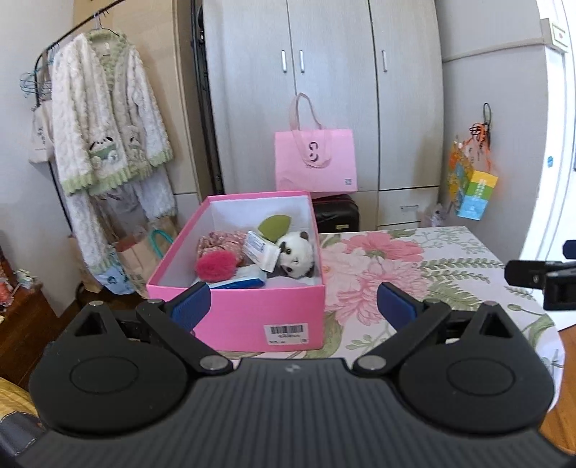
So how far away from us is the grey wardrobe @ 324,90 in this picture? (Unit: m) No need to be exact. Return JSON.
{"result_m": 1.00}
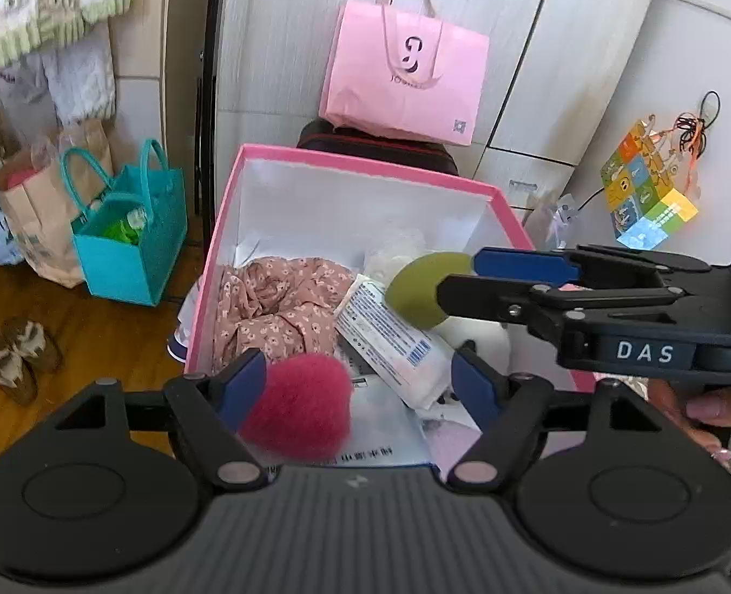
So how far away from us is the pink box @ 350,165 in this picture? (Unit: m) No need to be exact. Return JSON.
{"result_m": 0.28}
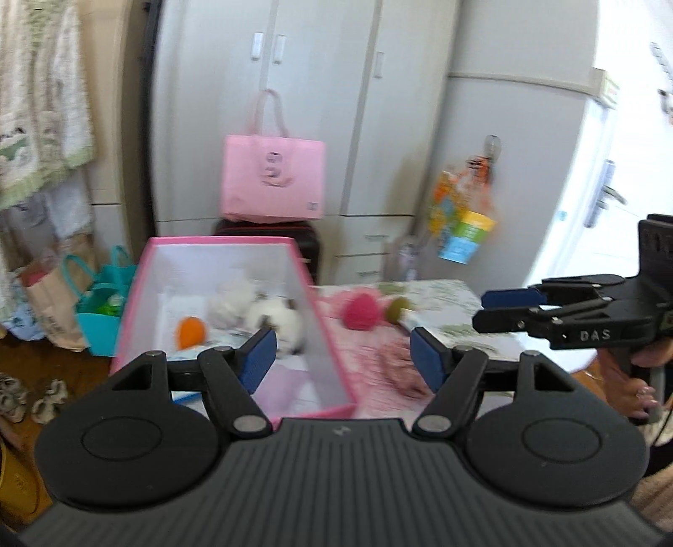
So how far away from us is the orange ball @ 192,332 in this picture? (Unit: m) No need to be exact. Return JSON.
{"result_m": 0.35}
